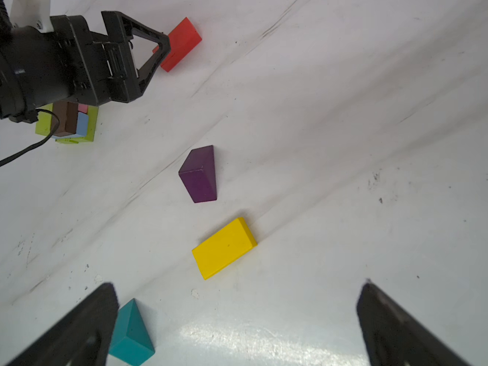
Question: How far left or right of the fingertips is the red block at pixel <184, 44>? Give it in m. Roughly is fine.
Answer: Left: 0.06 metres

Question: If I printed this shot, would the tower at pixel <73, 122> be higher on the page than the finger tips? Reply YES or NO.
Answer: YES

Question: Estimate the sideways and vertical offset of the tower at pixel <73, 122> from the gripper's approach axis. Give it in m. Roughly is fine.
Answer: Left: 0.21 metres and down: 0.02 metres

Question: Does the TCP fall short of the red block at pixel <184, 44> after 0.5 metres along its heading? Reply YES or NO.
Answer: NO

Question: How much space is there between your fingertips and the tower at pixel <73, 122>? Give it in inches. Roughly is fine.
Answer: 13 inches

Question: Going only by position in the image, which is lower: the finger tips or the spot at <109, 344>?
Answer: The spot at <109, 344>

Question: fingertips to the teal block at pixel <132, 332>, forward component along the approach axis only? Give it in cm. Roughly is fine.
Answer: 9 centimetres

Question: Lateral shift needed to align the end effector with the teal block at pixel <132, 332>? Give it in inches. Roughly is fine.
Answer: Left: 4 inches

